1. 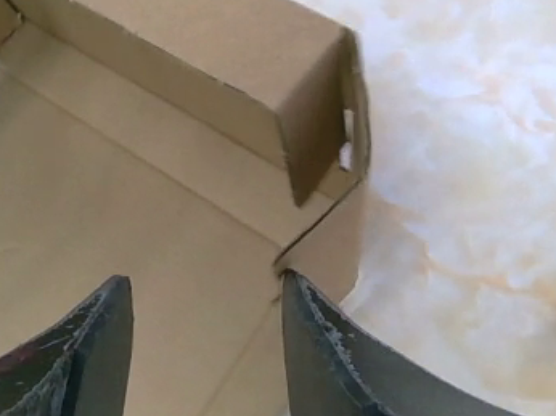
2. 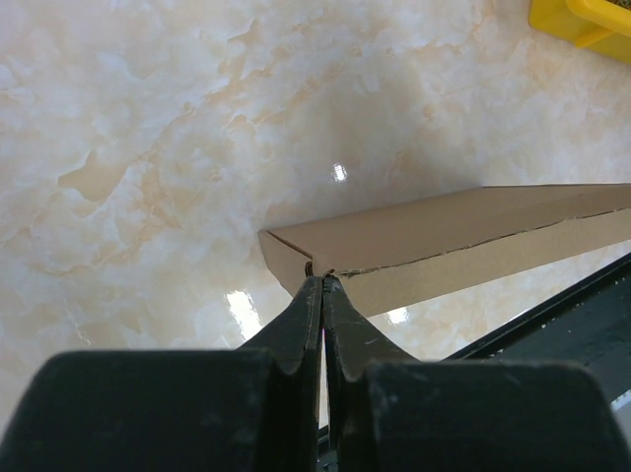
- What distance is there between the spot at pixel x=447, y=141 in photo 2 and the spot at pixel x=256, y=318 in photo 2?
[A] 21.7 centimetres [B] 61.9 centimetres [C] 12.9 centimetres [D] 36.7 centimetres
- A
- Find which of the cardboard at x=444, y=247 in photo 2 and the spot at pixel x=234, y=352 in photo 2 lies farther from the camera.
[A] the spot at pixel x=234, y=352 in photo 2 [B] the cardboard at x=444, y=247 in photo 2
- B
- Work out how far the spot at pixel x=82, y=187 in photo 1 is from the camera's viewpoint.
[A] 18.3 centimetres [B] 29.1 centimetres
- B
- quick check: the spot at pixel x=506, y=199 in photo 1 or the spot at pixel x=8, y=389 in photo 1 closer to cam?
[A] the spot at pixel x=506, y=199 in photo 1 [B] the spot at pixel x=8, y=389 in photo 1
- B
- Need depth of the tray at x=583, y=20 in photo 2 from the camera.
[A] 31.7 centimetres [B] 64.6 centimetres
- A
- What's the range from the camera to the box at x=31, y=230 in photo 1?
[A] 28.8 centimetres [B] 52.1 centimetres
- A
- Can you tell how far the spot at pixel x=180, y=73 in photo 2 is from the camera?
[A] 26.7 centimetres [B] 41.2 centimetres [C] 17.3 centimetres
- A
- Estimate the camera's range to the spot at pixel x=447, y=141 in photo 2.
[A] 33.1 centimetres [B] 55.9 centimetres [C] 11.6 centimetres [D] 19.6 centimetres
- A
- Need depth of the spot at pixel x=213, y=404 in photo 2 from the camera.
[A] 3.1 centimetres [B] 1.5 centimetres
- A
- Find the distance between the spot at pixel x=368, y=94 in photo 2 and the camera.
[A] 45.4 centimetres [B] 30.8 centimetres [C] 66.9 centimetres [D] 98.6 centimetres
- B
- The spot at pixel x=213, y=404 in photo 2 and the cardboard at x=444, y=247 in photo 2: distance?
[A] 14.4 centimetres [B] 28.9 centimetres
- A
